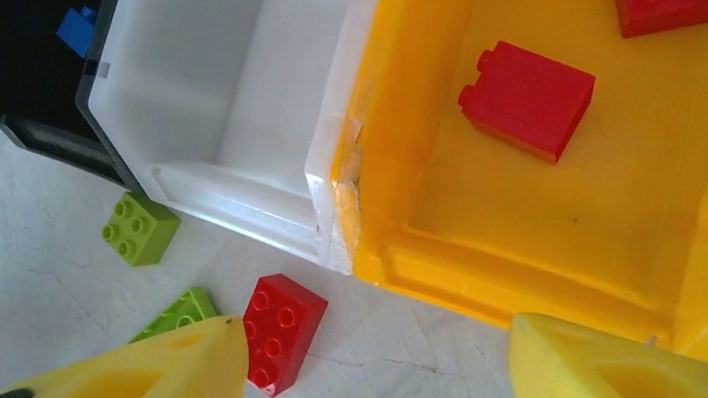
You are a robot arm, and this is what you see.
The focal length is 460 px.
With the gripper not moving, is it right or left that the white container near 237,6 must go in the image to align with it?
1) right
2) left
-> 1
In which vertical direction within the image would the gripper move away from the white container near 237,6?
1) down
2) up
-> 1
